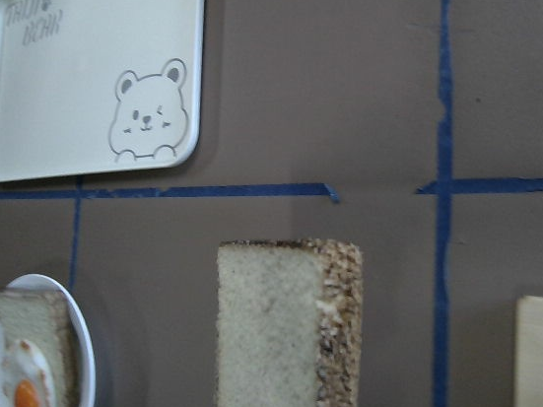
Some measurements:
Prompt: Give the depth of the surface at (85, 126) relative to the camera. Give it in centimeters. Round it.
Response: 51cm.

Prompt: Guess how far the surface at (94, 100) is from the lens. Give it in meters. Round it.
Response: 0.50m.

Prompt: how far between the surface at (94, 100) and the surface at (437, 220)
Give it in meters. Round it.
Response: 0.38m.

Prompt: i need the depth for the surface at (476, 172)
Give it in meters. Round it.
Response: 0.30m.

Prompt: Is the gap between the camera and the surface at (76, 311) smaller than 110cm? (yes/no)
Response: Yes.

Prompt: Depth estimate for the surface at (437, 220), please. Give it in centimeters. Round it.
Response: 31cm.

